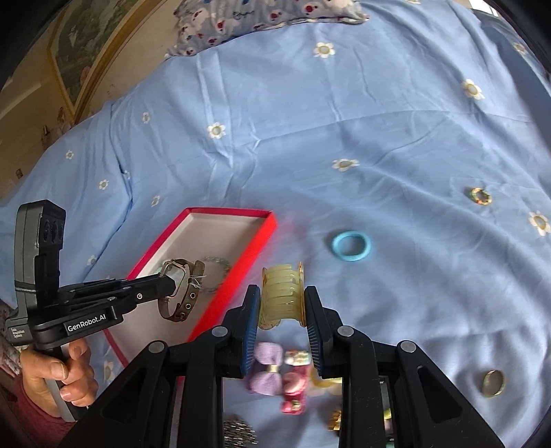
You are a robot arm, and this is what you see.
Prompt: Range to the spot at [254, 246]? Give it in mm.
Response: 260mm

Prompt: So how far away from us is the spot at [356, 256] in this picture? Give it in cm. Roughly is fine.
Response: 20cm

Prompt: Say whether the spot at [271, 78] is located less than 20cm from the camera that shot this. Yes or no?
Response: no

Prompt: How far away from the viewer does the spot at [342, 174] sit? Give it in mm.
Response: 309mm

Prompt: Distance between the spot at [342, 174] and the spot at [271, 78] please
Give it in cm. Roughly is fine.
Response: 30cm

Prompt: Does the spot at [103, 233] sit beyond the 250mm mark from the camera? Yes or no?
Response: yes

